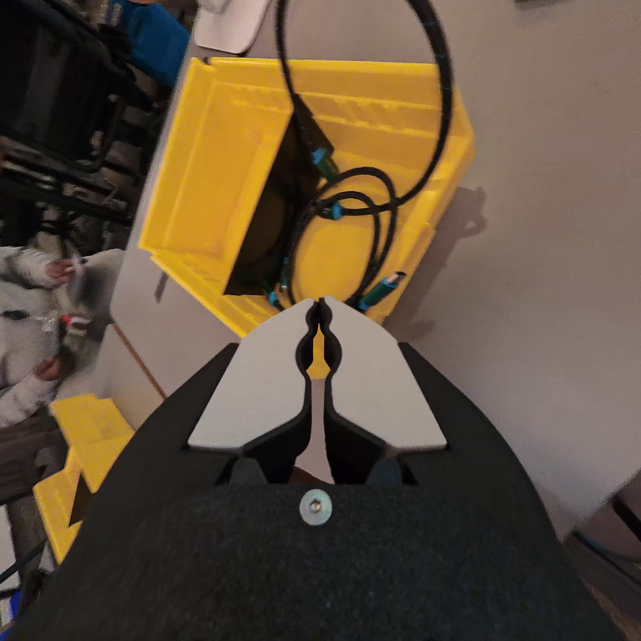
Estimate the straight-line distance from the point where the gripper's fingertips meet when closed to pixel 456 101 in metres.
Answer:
0.151

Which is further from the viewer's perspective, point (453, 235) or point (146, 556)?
point (453, 235)

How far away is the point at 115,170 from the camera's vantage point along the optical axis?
198.4 centimetres

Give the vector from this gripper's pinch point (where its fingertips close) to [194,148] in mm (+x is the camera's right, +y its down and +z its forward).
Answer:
(-147, -194, 175)

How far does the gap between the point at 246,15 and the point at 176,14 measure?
7.130ft

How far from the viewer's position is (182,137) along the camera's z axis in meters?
0.306

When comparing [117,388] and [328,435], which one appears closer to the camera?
[328,435]

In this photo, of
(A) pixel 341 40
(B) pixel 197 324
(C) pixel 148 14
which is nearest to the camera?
(A) pixel 341 40

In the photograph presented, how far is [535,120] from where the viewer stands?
0.209 m

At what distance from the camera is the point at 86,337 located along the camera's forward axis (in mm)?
872

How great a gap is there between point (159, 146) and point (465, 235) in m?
0.577

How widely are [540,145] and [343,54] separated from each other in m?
0.239

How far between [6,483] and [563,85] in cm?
307.6

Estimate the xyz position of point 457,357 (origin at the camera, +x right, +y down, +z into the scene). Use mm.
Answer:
(120, 33, 235)

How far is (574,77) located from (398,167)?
0.430ft

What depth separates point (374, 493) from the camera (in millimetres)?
51

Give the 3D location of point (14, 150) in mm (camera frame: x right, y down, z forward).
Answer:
(-1879, -1044, 1653)

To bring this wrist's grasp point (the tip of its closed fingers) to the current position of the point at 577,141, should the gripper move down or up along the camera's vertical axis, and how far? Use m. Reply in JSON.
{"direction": "up", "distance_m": 0.121}

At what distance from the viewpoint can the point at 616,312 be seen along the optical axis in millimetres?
184

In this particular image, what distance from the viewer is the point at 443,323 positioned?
0.242 m

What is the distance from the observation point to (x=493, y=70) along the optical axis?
0.738ft

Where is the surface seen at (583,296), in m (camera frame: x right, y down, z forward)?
(0.188, -0.017, 0.193)

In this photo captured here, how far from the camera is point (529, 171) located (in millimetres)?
210

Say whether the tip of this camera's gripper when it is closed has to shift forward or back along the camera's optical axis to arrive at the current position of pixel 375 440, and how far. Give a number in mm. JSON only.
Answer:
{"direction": "back", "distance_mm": 79}

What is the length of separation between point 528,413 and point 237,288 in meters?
0.287

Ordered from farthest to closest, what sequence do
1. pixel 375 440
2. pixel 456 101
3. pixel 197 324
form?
pixel 197 324 → pixel 456 101 → pixel 375 440

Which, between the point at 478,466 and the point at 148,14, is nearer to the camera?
the point at 478,466
